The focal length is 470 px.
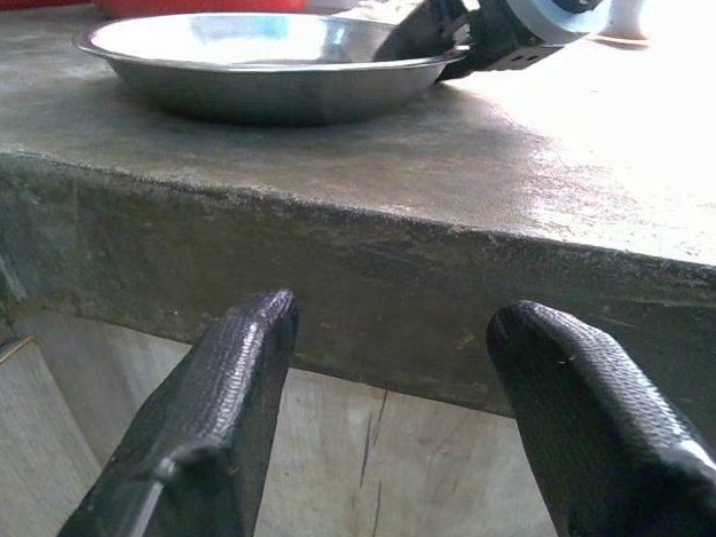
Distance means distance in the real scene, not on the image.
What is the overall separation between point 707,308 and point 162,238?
0.557ft

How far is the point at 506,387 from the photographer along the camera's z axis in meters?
0.096

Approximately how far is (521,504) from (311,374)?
0.422ft

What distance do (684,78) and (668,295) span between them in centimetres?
29.9

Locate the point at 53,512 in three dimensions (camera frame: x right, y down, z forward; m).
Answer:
(-0.166, 0.133, 0.256)

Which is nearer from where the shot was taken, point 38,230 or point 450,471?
point 38,230

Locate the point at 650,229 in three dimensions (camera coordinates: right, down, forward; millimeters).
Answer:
(87, -12, 137)

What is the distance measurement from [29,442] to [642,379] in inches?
10.66

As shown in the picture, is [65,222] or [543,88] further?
[543,88]

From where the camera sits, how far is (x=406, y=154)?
18.1cm

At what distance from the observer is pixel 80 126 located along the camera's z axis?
0.193 m

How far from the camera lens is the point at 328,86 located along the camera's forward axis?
179mm

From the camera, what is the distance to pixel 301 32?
11.51 inches

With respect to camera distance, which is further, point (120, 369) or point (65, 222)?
point (120, 369)

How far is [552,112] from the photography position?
24.4cm

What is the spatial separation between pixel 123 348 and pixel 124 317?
1.06 inches

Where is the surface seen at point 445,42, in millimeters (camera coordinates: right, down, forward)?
(43, -111, 230)

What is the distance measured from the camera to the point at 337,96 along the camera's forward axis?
18.6 cm

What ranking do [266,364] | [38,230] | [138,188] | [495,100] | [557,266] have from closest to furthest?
[266,364] < [557,266] < [138,188] < [38,230] < [495,100]

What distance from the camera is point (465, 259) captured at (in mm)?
137

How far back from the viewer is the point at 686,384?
139 millimetres

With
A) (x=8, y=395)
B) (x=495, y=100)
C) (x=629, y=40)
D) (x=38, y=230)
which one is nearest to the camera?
(x=38, y=230)

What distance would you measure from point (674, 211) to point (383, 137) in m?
0.108
